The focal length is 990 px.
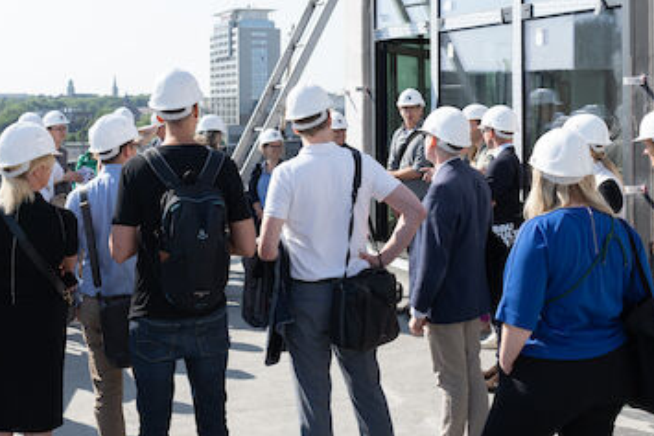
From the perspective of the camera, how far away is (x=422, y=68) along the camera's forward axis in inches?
453

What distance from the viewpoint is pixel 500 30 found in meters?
9.69

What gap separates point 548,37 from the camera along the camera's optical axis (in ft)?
29.5

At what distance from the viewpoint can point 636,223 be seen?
7878 mm

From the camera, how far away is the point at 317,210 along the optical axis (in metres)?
4.35

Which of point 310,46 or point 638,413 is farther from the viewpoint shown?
point 310,46

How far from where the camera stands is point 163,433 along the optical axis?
4.06 m

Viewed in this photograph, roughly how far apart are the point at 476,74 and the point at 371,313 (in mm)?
6267

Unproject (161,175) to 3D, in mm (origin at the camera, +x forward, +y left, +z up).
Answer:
(3893, 661, 169)

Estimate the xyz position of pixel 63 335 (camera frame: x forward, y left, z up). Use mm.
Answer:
(4085, 1108, -498)

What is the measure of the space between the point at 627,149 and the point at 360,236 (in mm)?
4179

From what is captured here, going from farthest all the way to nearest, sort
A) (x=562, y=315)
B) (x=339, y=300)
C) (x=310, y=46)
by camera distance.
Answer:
(x=310, y=46) > (x=339, y=300) > (x=562, y=315)

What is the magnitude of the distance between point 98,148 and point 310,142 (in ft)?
4.05

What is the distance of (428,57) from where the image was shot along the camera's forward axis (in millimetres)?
11131

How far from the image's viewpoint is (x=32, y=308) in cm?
389

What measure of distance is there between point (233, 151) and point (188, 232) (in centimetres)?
1078

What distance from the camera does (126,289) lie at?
15.8 feet

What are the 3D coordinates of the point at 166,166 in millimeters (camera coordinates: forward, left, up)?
(3890, 638, 205)

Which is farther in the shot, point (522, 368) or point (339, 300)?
point (339, 300)

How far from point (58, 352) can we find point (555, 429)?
6.43ft

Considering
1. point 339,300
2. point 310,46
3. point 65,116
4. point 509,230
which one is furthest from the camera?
point 310,46

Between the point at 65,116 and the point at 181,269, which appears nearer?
the point at 181,269

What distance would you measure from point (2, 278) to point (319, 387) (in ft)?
4.78
